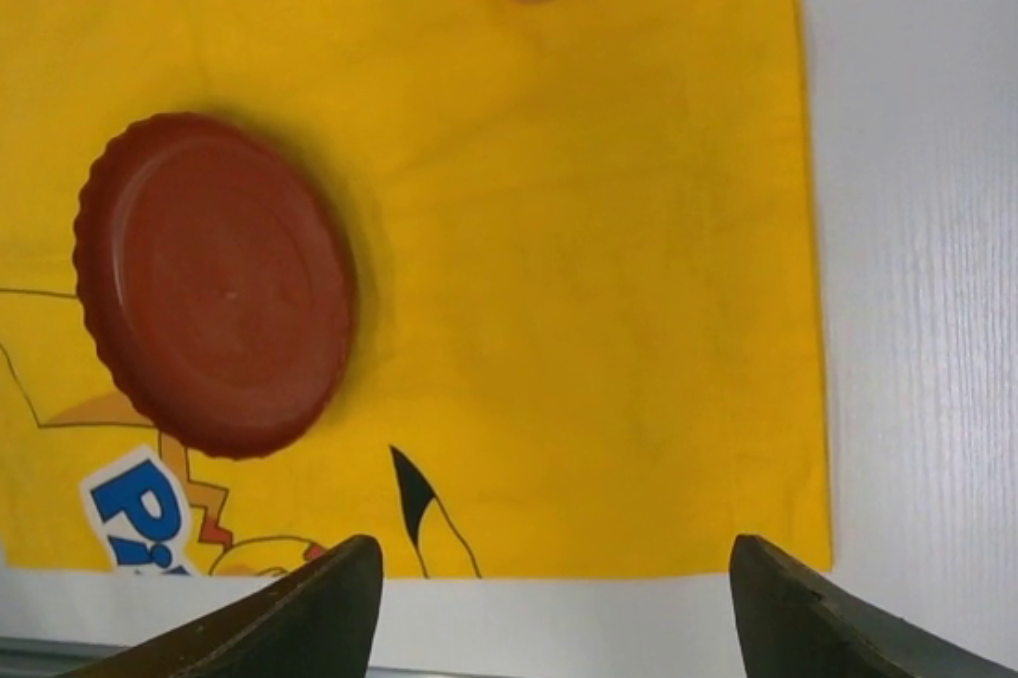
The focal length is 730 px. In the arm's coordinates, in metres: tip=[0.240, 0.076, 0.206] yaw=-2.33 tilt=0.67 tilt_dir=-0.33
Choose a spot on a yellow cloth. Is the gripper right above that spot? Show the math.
Yellow cloth: pixel (565, 182)
Spot straight below the gripper: (692, 380)
Offset right in the image ≈ -0.060 m
Offset up in the image ≈ 0.085 m
Image right, in the arm's axes = (cos(yaw), sin(yaw)) = (cos(-2.33), sin(-2.33)) = (-0.688, -0.725)
Image up, in the arm's axes = (-sin(yaw), cos(yaw)) = (0.725, -0.688)
Move = offset right * image right + offset up * image up = -0.060 * (-0.688, -0.725) + 0.085 * (0.725, -0.688) = (0.103, -0.015) m
Target = tip + move = (0.240, 0.076) + (0.103, -0.015) = (0.343, 0.061) m
Length of the move = sqrt(0.103^2 + (-0.015)^2) = 0.104 m
Lined up (within 0.02 m)? 0.104 >= 0.02, so no
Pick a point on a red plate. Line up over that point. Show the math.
Red plate: pixel (210, 257)
Spot straight below the gripper: (692, 380)
Offset right in the image ≈ -0.255 m
Offset up in the image ≈ 0.050 m
Image right, in the arm's axes = (cos(yaw), sin(yaw)) = (cos(-2.33), sin(-2.33)) = (-0.688, -0.725)
Image up, in the arm's axes = (-sin(yaw), cos(yaw)) = (0.725, -0.688)
Move = offset right * image right + offset up * image up = -0.255 * (-0.688, -0.725) + 0.050 * (0.725, -0.688) = (0.212, 0.150) m
Target = tip + move = (0.240, 0.076) + (0.212, 0.150) = (0.452, 0.226) m
Length of the move = sqrt(0.212^2 + 0.150^2) = 0.260 m
Lined up already (within 0.02 m)? 0.260 >= 0.02, so no
